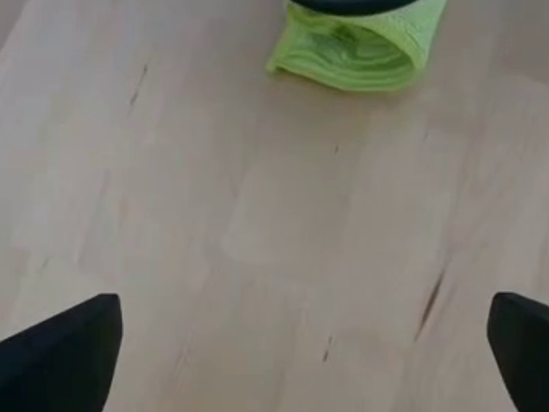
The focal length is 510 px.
> how far left right up down to get on the green towel at x=357, y=52
Measure in metres. Reply in plain English.
For the TCP to aim directly at the green towel at x=357, y=52, the required in-plane correction is 0.038 meters to the right and 0.055 meters up.
> What forward distance along the approach axis separates the fingertips from the green towel at x=357, y=52 in metres? Reply in plain English.
Counting only the direction the gripper points, the green towel at x=357, y=52 is ahead of the jaw tips by 0.151 meters.
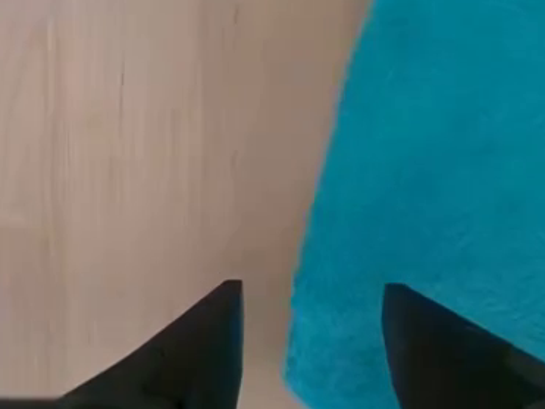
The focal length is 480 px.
> how far left right up down to get on the teal towel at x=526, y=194
Measure in metres. Reply in plain English.
For the TCP to aim directly at the teal towel, the required in-plane correction is 0.067 meters to the right and 0.017 meters up.
> What forward distance along the approach axis separates the fingertips from the teal towel in metres? Reply in plain English.
Counting only the direction the gripper points, the teal towel is ahead of the jaw tips by 0.041 meters.
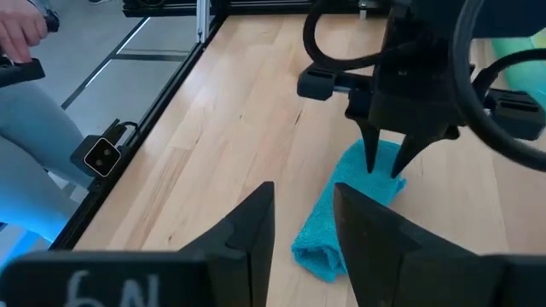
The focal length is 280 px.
> how far left right up down to get on the towel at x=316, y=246
Measure in metres. Reply in plain English.
For the TCP to aim directly at the towel, the required in-plane correction is 0.032 meters to the right and 0.124 meters down.
> What forward distance along the approach axis separates the fingertips from the towel in metres? Reply in plain English.
Counting only the direction the gripper points, the towel is ahead of the jaw tips by 0.126 meters.
